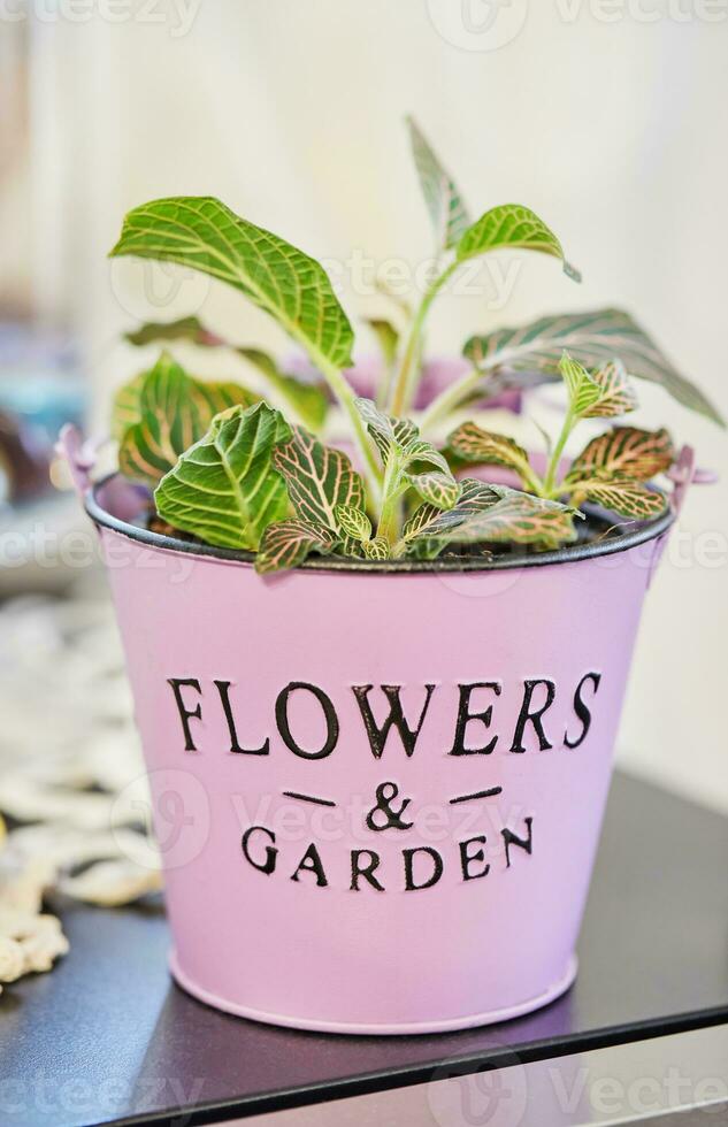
Seen from the camera, which is farther off, the point at (438, 485) or the green leaf at (588, 351)?
The green leaf at (588, 351)

Depth check: is the plant stem at (413, 349) in front of the bucket rim from the camera's point of view?
No

Tell me the distance between the green leaf at (588, 351) and the dark green leaf at (245, 267).
About 82 mm

i need the depth for the dark green leaf at (245, 267)
About 386 mm

What is the distance between the camera and the fittonia plant at (392, 453)?
About 369 mm

Along the viewing direction, how far away is the pink flower pot?
About 375 mm

depth from camera for the point at (339, 580)
About 362 mm

